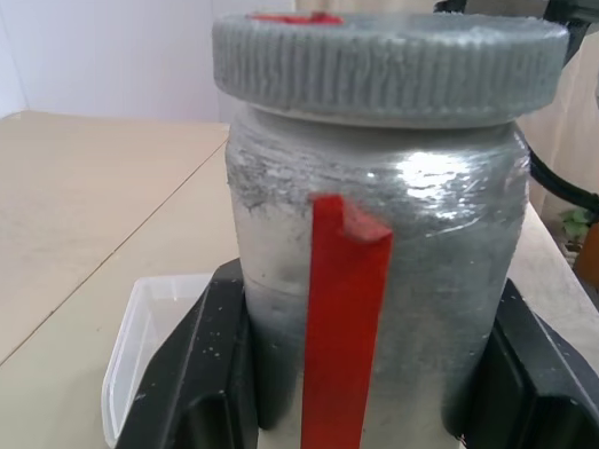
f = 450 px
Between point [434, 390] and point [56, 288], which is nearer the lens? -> point [434, 390]
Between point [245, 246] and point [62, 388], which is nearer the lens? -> point [245, 246]
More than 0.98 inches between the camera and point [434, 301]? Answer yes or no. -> Yes.
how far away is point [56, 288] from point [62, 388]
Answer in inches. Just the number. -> 4.5
